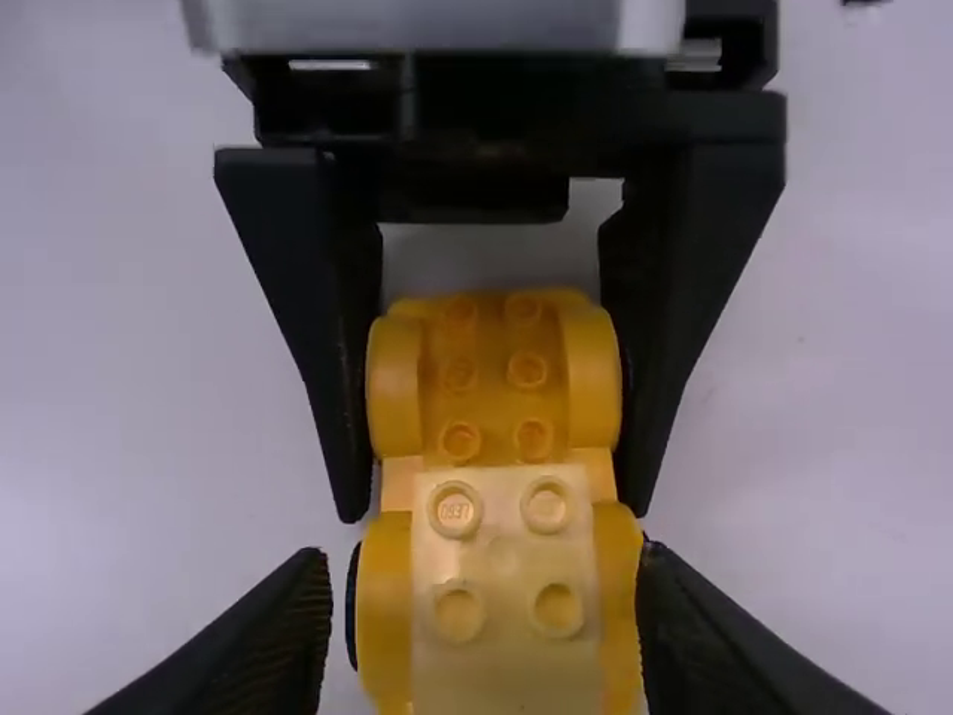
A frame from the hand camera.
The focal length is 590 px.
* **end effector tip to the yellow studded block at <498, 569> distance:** 0.012 m
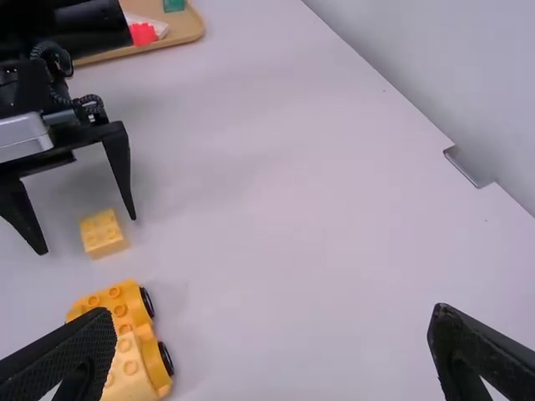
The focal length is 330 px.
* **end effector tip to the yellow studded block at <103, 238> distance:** 0.244 m
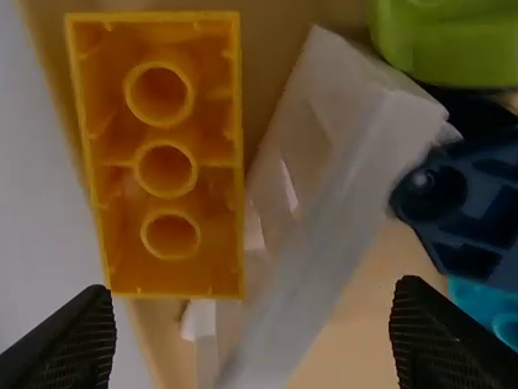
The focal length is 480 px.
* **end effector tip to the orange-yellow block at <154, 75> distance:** 0.052 m
